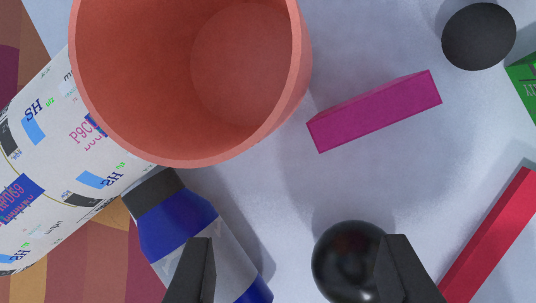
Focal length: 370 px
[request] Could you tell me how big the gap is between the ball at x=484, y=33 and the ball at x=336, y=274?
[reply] Approximately 8.0 centimeters
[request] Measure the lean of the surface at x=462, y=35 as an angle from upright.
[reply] Approximately 52 degrees
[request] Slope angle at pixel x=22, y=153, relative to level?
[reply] Approximately 0 degrees
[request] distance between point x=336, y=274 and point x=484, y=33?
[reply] Approximately 11.5 centimeters
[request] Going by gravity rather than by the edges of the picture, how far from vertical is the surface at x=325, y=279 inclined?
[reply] Approximately 50 degrees
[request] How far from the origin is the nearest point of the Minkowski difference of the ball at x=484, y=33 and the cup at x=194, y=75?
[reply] Approximately 5.7 centimeters
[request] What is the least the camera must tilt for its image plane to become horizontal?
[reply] Approximately 14 degrees
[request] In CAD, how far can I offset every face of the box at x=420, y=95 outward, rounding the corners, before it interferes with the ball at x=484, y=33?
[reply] Approximately 2.0 centimeters
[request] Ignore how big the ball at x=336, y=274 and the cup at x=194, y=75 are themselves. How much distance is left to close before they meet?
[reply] Approximately 5.5 centimeters
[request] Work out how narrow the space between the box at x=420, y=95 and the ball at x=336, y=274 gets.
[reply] Approximately 4.2 centimeters
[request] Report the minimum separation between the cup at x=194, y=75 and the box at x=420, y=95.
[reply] Approximately 0.7 centimeters
